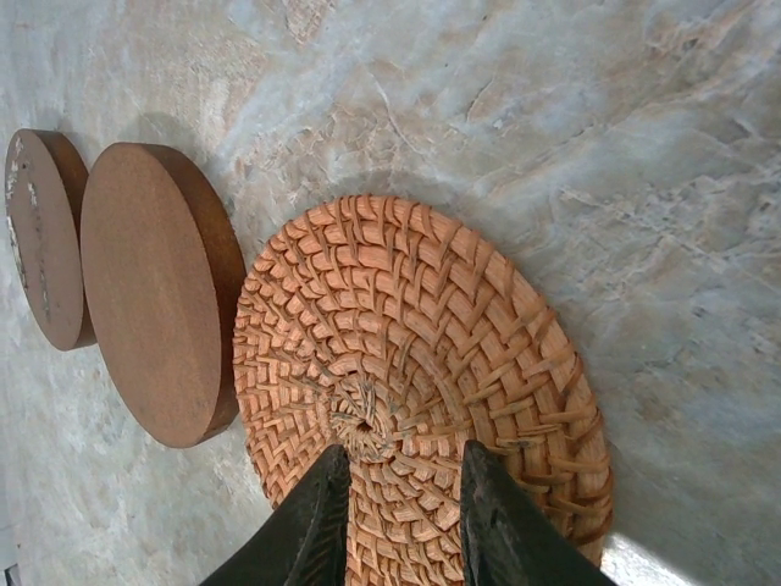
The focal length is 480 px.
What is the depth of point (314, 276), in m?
0.12
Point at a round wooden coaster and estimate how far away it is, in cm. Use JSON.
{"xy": [161, 255], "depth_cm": 15.4}
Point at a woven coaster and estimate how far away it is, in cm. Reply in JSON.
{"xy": [392, 338], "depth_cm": 10.5}
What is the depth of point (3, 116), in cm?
28.0
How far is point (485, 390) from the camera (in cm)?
9.1
